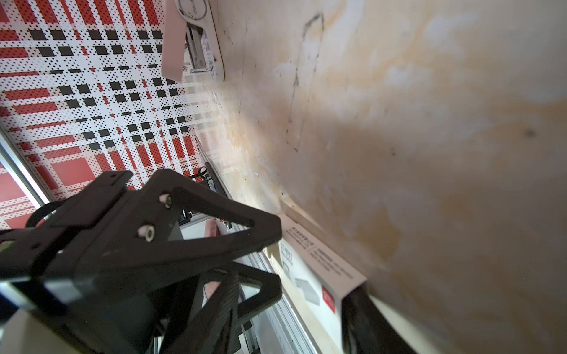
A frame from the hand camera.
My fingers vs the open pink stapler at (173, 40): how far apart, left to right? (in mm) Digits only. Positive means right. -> -90
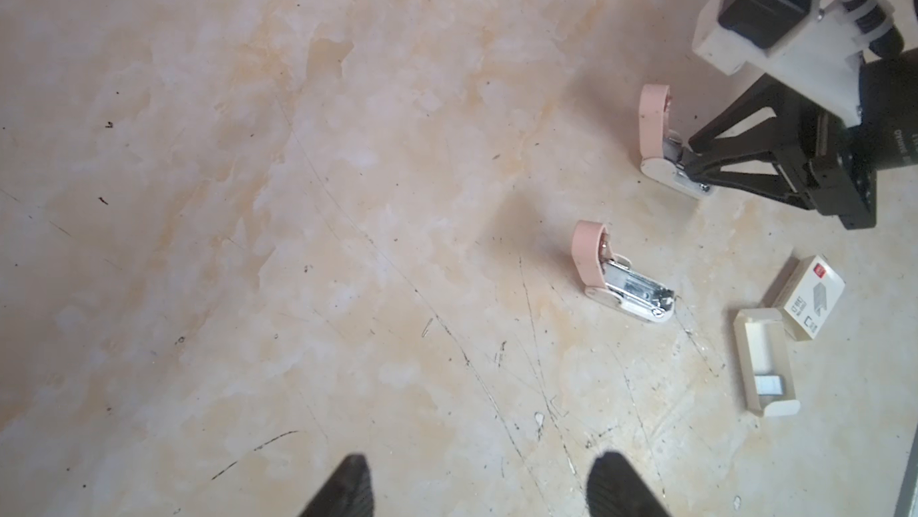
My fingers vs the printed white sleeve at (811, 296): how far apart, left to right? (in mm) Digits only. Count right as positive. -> 245
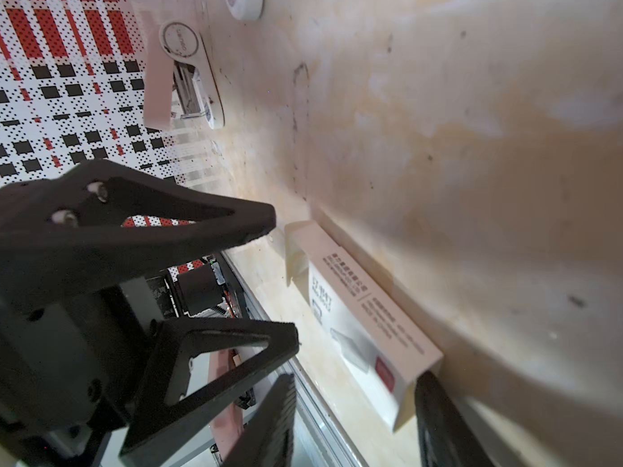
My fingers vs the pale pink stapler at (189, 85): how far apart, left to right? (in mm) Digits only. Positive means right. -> -112
